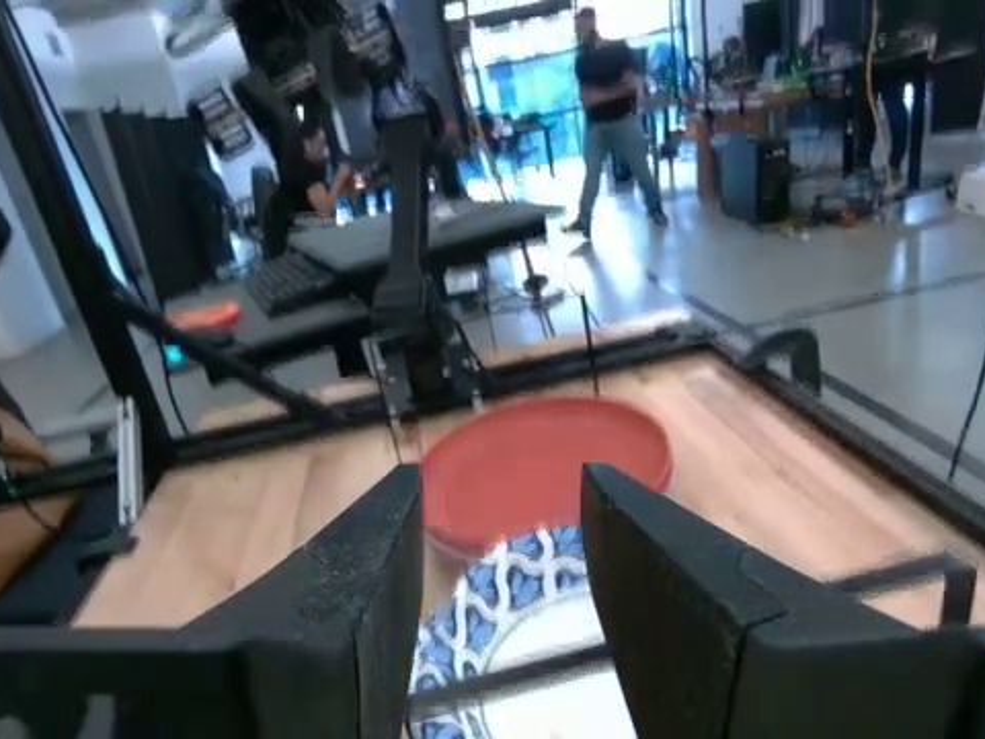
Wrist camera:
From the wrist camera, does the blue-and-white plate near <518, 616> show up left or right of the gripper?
right

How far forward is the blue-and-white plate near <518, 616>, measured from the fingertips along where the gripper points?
214 mm

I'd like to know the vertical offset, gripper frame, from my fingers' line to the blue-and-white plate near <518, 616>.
210 mm down

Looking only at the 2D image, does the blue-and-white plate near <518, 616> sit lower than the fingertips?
yes

